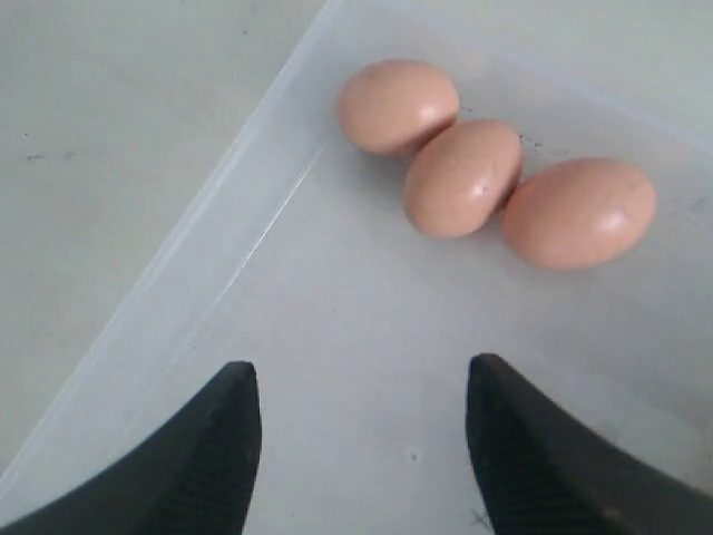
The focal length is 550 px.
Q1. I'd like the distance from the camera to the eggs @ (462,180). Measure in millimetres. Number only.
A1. 218

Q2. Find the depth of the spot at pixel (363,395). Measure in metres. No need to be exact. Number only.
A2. 0.26

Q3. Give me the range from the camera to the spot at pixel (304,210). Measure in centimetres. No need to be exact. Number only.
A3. 29

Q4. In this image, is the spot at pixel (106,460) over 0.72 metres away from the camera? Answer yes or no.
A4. no

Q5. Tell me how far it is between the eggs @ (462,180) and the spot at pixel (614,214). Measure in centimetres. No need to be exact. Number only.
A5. 6

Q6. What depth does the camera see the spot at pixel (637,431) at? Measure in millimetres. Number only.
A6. 232

